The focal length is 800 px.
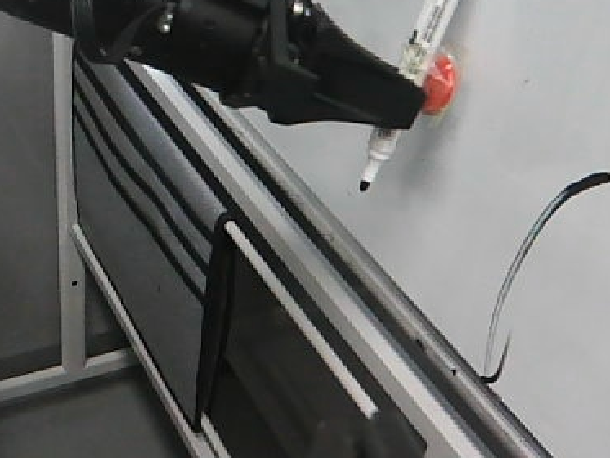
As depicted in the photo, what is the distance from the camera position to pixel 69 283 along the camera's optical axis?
124.6cm

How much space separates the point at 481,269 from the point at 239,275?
0.351 metres

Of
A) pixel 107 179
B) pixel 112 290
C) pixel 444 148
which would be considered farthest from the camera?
pixel 112 290

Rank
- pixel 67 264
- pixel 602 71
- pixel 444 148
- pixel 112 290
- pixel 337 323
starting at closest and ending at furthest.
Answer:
pixel 602 71
pixel 444 148
pixel 337 323
pixel 112 290
pixel 67 264

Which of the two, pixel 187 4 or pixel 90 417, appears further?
pixel 90 417

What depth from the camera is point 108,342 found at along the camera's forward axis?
140.1cm

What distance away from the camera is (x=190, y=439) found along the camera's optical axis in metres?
0.874

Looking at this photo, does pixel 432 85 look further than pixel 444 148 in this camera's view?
No

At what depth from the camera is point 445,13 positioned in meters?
0.387

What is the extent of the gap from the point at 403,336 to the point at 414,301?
1.14 inches

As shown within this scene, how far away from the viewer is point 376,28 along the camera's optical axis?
0.456 meters

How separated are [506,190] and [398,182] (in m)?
0.090

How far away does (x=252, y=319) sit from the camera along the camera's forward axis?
72.4 cm

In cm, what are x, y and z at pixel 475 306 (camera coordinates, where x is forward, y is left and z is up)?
(42.6, -9.2, -4.2)

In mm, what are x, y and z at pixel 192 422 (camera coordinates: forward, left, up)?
(870, 122, -210)

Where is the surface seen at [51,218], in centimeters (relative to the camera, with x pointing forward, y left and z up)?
(118.5, 36.2, 1.4)

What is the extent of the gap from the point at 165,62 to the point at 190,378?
0.544 metres

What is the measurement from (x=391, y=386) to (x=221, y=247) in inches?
10.16

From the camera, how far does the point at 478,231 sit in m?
0.412

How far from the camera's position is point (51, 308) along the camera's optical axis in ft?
4.229

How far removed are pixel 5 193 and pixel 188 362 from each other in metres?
0.454

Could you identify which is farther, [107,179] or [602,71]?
[107,179]

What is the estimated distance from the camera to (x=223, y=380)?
0.820 m
